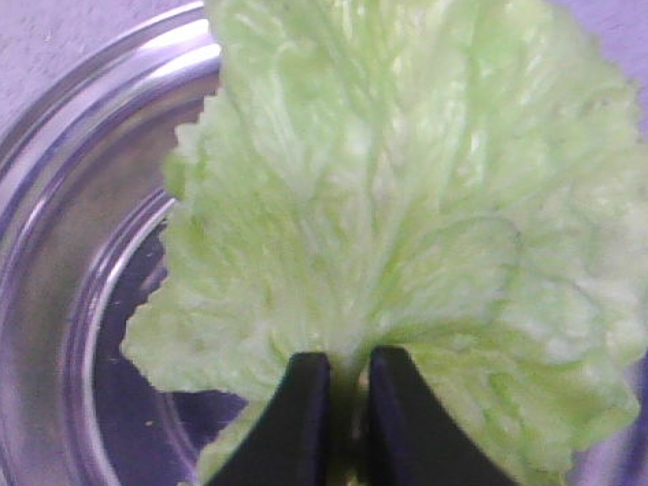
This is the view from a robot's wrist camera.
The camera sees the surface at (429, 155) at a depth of 5 inches.
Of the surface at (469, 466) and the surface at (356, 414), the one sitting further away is the surface at (356, 414).
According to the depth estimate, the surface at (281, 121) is 5 inches from the camera.
